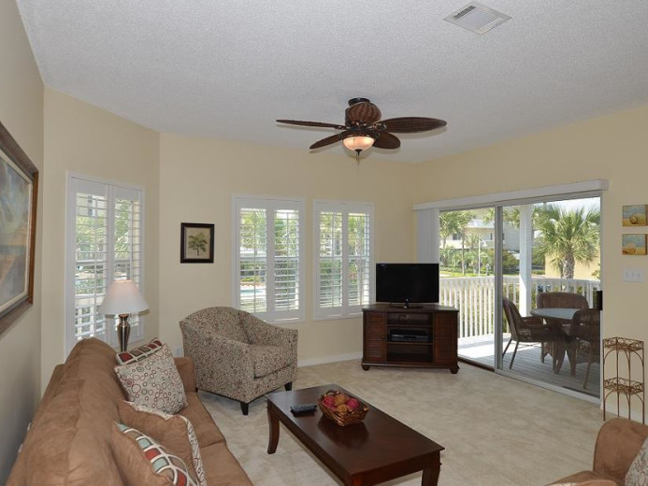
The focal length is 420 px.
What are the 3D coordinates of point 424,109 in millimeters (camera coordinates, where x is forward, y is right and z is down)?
(4006, 939, -1253)

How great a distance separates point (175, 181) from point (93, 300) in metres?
1.64

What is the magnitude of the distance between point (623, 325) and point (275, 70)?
3.93 metres

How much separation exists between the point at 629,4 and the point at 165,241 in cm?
441

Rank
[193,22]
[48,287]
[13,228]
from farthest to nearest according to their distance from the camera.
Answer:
[48,287] > [193,22] > [13,228]

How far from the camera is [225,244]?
5.09 meters

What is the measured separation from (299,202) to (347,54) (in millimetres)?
2852

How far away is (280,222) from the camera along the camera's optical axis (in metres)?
5.43

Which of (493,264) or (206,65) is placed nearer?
(206,65)

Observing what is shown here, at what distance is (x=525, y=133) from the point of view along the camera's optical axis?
4.85 metres

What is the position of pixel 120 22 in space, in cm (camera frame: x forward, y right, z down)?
(245, -119, -129)

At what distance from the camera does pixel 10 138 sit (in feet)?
6.35

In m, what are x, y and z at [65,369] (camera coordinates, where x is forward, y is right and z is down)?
(2.27, -1.41, 0.69)

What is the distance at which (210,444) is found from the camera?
2.39 meters

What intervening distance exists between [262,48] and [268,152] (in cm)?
265

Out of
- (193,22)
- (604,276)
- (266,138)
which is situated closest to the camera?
(193,22)

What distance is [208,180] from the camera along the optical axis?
500 cm

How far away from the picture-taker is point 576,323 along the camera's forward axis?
4561mm

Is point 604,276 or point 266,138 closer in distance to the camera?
point 604,276

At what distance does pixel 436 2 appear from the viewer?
2.26 metres

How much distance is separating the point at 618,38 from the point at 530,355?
11.5 feet

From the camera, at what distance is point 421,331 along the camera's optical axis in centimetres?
549

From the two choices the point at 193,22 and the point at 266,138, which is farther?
the point at 266,138
